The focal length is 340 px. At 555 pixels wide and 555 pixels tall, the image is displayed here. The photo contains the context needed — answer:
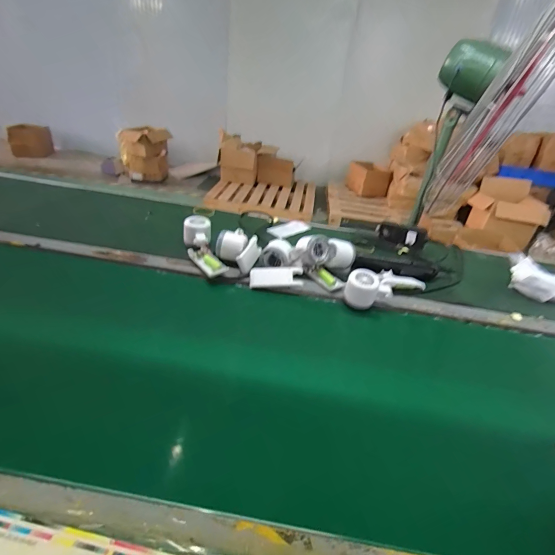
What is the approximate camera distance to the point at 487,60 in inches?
37.28

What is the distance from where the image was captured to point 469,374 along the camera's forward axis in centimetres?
55.2

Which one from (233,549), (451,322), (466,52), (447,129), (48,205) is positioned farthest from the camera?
(447,129)

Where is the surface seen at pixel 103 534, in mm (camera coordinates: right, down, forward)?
(-149, 220, 289)

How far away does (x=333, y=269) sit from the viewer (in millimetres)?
722

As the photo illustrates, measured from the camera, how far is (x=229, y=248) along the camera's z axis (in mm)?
707

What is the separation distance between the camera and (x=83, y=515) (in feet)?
0.986

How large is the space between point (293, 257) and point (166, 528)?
1.593ft

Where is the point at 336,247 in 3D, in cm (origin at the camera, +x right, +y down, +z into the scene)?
(12.3, -6.3, 70.8)

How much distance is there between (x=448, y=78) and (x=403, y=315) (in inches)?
31.70

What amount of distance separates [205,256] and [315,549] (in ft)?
1.696

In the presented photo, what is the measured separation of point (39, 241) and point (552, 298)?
3.559 feet

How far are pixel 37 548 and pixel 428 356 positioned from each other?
1.780 feet

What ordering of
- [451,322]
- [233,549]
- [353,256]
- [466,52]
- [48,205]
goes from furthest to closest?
[466,52] → [48,205] → [353,256] → [451,322] → [233,549]

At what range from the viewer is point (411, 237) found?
861 mm

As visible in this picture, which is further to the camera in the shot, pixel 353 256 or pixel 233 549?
pixel 353 256

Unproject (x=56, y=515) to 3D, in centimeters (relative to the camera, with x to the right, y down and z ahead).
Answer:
(-19.4, 20.9, 29.7)

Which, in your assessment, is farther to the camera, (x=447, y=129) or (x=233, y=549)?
(x=447, y=129)

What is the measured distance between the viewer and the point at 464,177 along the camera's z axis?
1.432m

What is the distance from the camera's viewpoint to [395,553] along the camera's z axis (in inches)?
12.22

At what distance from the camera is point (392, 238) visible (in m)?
0.893

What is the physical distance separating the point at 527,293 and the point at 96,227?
3.350ft

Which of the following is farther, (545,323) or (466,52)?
(466,52)
